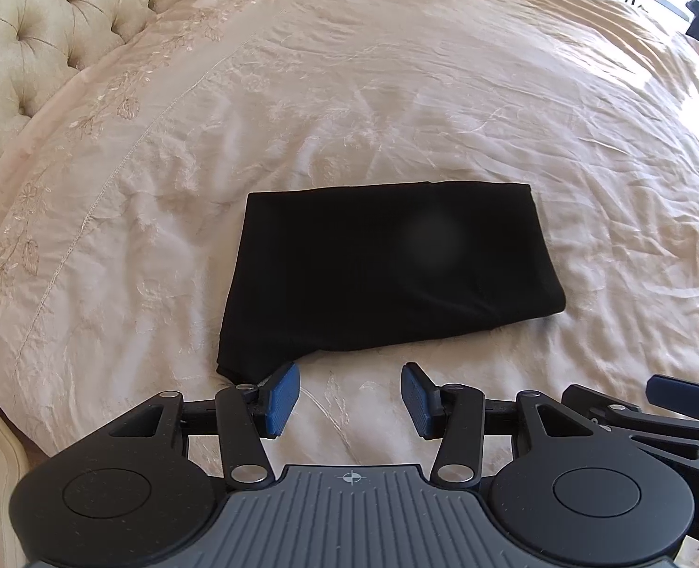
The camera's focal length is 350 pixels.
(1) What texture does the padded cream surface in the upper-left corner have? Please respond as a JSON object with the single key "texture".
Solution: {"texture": "button-tufted"}
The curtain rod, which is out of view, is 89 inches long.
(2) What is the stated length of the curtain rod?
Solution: The curtain rod is stated to be 89 inches long.
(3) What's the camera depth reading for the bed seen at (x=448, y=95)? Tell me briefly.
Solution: 47.4 centimeters.
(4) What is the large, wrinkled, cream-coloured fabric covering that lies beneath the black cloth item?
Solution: It is a bedspread.
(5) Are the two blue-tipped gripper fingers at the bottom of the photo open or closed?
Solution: The two gripper fingers are open.
